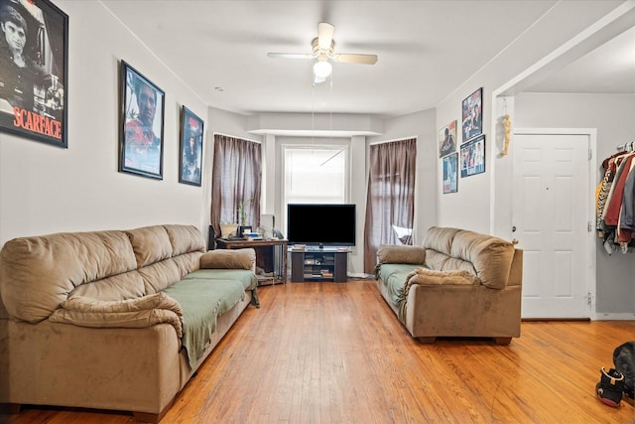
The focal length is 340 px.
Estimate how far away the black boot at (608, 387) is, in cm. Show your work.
Edge pixels: (611, 368), (611, 407)
Actual size ≈ 24.3 cm
Size in pixels = 407 − 368 = 39 px
Distance from the camera = focal length × actual size / size in pixels = 340 × 24.3 / 39 = 211.8 cm
